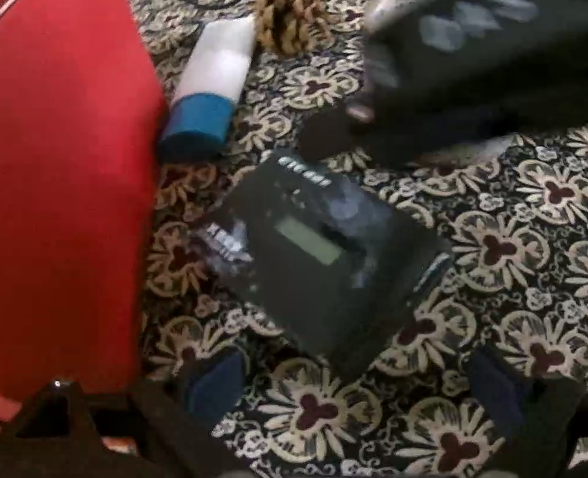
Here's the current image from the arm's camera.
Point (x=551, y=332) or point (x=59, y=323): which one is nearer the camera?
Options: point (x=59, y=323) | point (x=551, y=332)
point (x=59, y=323)
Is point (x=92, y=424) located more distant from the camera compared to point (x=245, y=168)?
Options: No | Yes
No
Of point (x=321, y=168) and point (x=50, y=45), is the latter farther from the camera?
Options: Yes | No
No
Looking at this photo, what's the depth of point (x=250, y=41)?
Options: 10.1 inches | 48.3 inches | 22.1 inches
10.1 inches
